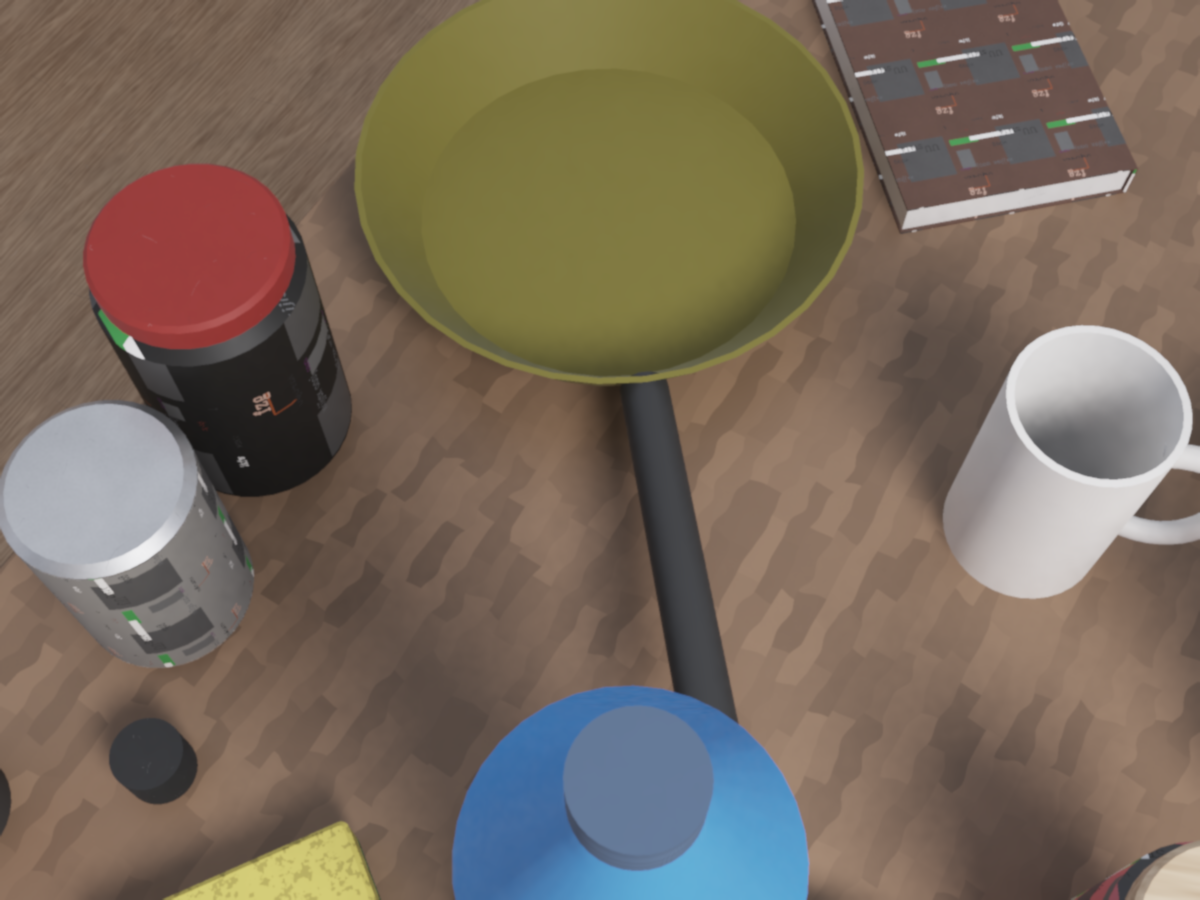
The depth of the jar near (221, 324) is 53.7 cm.
Behind the cap near (153, 761), at a greater camera distance, sits the pan near (615, 219), by 14.3 cm.
The can near (127, 532) appears at a camera distance of 53.3 cm.
The z-distance from the camera to point (1095, 336) is 57.0 cm.
When point (23, 295) and point (921, 34) are compared by camera distance, the farther is point (23, 295).
